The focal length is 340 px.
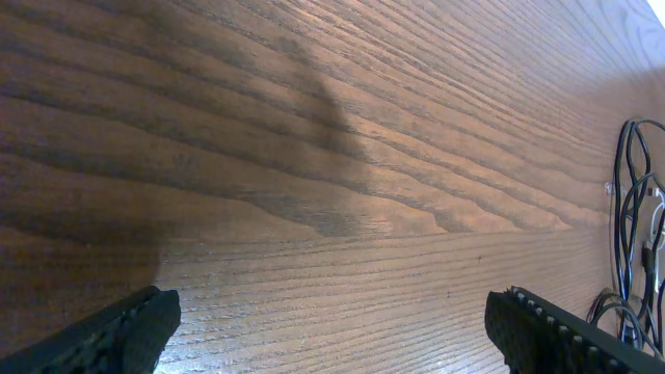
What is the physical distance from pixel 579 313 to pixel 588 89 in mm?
230

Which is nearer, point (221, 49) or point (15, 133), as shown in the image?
point (15, 133)

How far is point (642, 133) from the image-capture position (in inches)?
19.18

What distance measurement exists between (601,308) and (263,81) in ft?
1.329

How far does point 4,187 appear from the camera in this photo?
0.087 m

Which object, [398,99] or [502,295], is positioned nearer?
[502,295]

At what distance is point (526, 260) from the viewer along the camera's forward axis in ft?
0.851

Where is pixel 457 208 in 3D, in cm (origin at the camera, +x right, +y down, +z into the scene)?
(7.5, 1.3, 20.7)

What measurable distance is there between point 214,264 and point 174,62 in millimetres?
70

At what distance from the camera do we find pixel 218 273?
0.392 ft

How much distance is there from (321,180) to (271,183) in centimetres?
2.4

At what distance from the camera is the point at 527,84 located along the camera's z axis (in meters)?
0.269

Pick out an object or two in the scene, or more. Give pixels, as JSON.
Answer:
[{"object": "cables", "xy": [629, 197]}]

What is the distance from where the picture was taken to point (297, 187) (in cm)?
13.9

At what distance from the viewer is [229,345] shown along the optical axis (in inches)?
4.76

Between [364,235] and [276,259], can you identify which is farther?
[364,235]

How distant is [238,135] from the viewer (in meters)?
0.125

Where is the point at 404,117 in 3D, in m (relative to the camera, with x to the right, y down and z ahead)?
(0.037, -0.037, 0.180)
